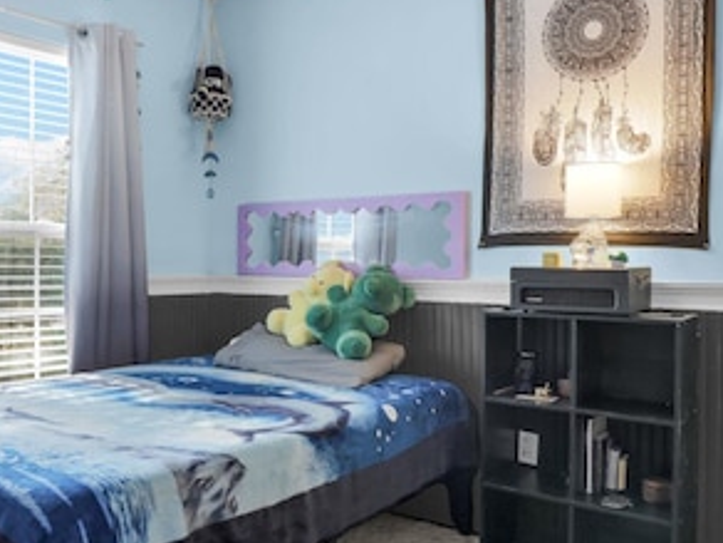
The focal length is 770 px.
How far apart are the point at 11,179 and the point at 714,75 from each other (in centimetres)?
278

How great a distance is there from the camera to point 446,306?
3.55 m

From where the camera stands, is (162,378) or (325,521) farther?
(162,378)

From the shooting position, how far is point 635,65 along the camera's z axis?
123 inches

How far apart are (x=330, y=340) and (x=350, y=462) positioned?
2.95 ft

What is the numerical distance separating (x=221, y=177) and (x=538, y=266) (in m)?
1.85

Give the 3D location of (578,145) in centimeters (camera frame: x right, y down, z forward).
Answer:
(83, -50, 322)

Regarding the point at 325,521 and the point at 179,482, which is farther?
the point at 325,521

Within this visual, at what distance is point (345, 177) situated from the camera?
3802 millimetres

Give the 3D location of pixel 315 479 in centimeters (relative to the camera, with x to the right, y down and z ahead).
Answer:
(-15, 63, 235)

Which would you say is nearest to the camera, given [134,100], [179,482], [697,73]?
[179,482]

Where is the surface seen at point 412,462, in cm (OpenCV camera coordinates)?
(17, 70, 292)

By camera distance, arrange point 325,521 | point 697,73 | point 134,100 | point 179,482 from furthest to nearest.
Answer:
1. point 134,100
2. point 697,73
3. point 325,521
4. point 179,482

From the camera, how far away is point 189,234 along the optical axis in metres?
4.07

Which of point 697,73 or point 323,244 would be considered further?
point 323,244

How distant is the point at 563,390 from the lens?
3.09 m

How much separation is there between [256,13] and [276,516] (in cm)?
284

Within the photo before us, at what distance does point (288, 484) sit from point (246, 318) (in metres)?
1.96

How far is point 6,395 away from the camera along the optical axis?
8.57 ft

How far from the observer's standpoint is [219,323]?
4163 mm

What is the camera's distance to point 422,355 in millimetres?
3610

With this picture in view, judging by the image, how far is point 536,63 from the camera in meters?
3.32

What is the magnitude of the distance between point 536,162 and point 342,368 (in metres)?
1.16
